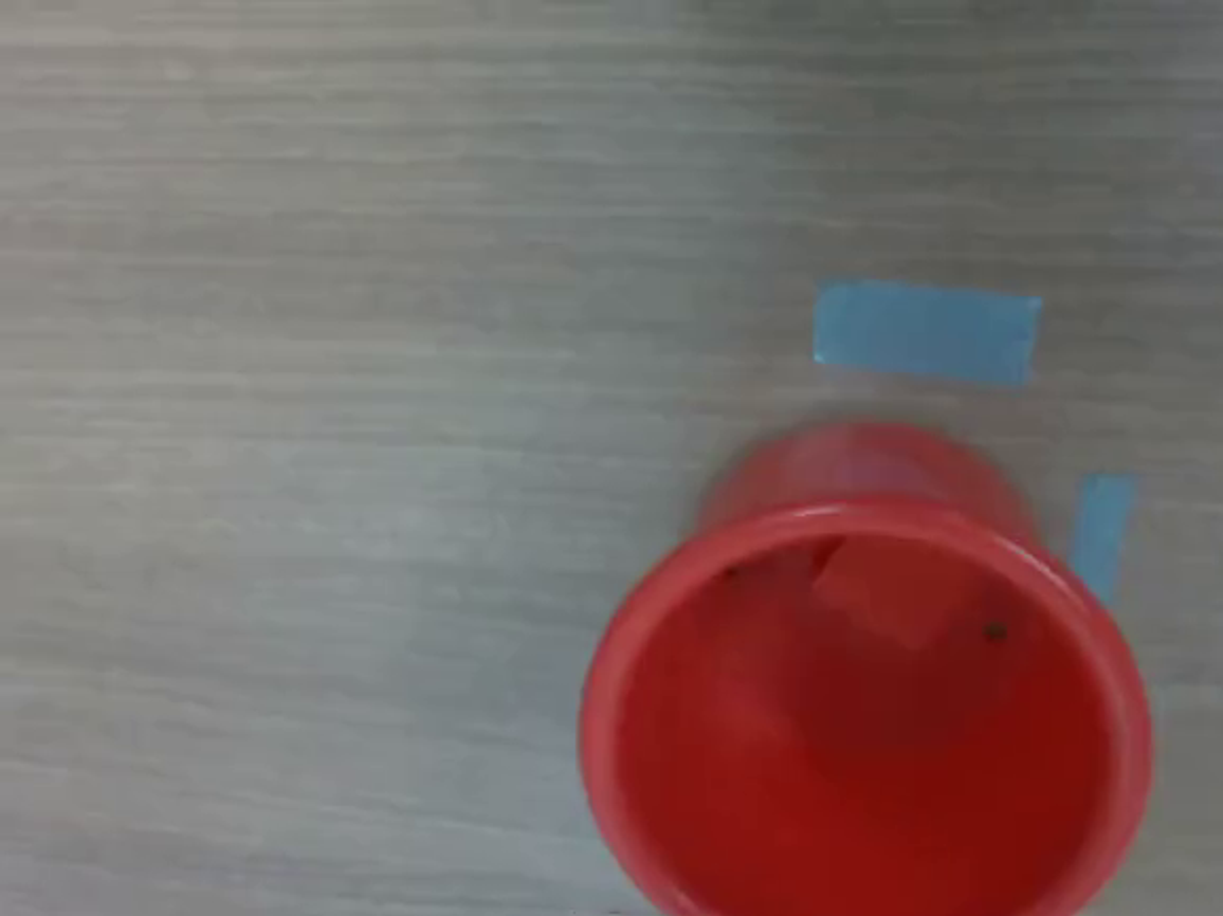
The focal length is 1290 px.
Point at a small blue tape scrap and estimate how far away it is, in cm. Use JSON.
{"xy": [970, 337], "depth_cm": 26.4}
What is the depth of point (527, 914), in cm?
33.4
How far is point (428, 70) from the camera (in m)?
0.26
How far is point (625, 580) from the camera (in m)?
0.29
